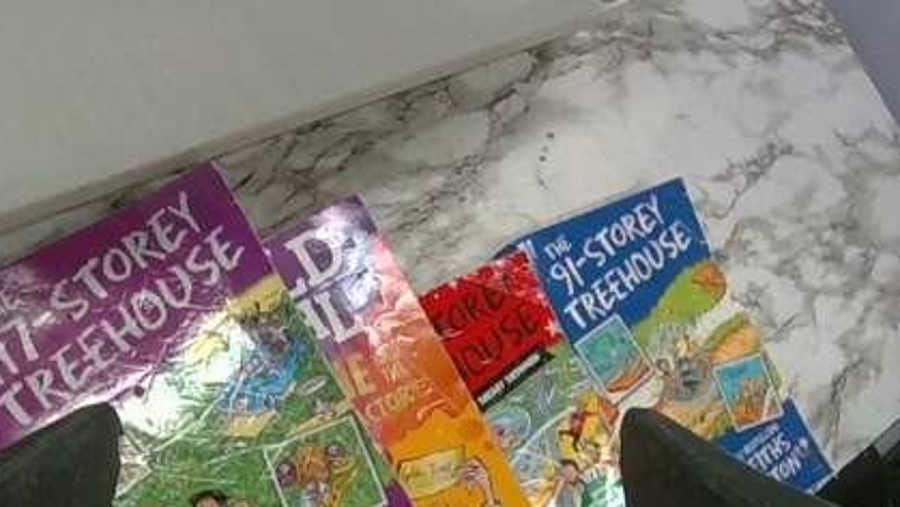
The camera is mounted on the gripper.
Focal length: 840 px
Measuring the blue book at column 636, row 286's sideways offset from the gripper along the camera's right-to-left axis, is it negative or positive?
negative
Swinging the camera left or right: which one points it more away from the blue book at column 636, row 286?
left
